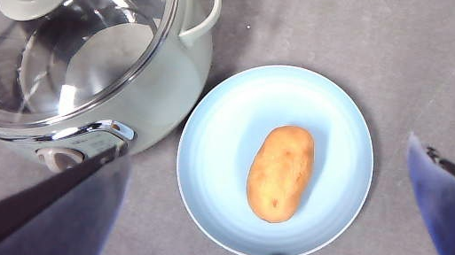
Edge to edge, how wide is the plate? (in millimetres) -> Around 198 millimeters, I'd say.
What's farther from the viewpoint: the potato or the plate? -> That would be the plate.
